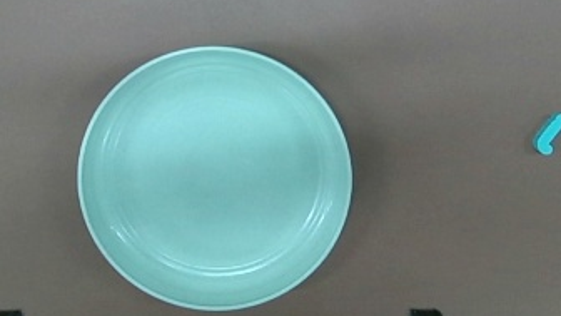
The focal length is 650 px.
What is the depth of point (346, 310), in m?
0.51
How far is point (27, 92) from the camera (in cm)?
48.2
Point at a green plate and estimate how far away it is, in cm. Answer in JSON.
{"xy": [214, 159], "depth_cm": 48.6}
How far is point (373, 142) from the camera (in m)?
0.49
